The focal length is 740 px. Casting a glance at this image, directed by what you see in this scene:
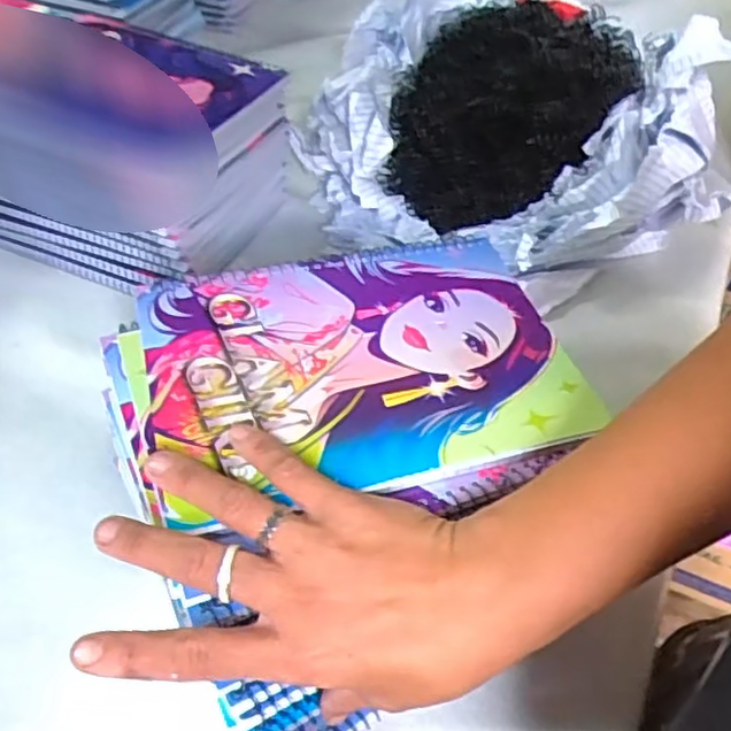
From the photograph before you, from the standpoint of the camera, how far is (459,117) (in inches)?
21.65

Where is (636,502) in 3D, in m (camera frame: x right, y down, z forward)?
(0.095, 0.048, 0.259)

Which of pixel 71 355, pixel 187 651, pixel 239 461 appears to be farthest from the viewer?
pixel 71 355

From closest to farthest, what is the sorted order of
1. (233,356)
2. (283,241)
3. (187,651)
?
(187,651)
(233,356)
(283,241)

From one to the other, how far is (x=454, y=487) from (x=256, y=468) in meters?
0.08

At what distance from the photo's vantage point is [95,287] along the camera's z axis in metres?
0.55

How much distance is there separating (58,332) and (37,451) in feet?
0.35

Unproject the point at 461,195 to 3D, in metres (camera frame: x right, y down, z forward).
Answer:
(0.071, -0.126, 0.546)

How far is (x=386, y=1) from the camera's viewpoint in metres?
0.62

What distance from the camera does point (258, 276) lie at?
0.39 meters

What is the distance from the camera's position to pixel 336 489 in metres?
0.29

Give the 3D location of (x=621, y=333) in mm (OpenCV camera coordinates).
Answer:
(188, -23, 541)

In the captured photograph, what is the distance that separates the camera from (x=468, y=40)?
0.57 m

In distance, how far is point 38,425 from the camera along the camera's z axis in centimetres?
46.6

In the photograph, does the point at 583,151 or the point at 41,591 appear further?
the point at 583,151

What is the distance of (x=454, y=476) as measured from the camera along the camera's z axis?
1.037 feet

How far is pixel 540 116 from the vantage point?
0.53m

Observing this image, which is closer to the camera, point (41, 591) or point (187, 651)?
point (187, 651)

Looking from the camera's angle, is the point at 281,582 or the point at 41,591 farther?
the point at 41,591

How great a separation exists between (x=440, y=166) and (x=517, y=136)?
0.06 meters

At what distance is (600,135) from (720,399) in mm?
318

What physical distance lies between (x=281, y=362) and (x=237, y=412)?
34mm

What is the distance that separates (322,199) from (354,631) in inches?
16.86
